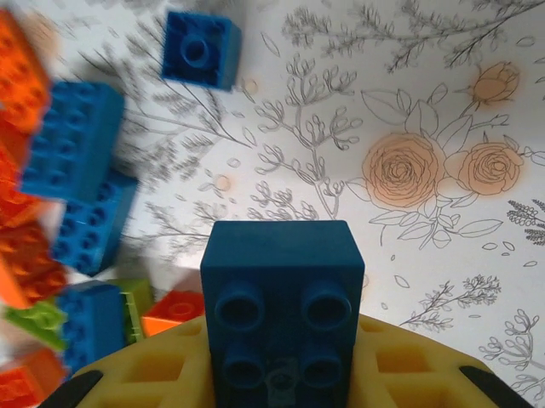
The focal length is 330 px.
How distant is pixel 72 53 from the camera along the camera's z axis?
19.0 centimetres

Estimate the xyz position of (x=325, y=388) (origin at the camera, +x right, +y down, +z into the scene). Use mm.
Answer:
(12, 44, 78)

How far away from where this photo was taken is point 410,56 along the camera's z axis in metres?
0.16

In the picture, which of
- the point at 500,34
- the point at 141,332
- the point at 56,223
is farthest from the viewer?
the point at 56,223

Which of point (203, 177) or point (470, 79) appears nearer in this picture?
point (470, 79)

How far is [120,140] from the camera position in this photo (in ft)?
0.65

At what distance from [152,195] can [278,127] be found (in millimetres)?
88

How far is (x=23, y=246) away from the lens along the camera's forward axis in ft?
0.68

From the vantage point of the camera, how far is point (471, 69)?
0.15 meters

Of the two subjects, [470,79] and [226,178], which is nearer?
[470,79]

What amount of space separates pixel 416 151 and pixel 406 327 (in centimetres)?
9.9

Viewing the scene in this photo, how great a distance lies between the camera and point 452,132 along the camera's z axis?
0.527 ft

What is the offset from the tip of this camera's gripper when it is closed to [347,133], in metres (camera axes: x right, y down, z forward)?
(0.036, -0.072, 0.077)

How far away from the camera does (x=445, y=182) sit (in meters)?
0.17

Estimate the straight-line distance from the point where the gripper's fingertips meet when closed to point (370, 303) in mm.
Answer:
111

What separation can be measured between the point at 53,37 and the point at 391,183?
208 mm

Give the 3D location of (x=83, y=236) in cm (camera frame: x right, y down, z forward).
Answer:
(-11.0, 1.9, 19.1)

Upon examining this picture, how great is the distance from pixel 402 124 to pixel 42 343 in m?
0.29

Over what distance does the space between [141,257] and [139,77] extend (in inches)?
4.30

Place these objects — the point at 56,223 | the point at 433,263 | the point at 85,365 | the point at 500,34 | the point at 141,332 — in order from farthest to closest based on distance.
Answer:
the point at 56,223, the point at 141,332, the point at 433,263, the point at 500,34, the point at 85,365

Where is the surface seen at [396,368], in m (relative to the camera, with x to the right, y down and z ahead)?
(0.026, 0.035, 0.071)

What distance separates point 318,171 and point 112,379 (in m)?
0.14

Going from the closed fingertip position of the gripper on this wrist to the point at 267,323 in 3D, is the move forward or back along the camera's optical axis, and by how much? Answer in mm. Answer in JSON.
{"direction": "back", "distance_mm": 22}

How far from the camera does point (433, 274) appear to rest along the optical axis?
0.584ft

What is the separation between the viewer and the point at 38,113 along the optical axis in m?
0.19

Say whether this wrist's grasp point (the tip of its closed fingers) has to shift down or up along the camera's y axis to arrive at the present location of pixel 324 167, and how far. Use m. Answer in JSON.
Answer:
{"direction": "up", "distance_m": 0.055}

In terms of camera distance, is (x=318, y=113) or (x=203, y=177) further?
(x=203, y=177)
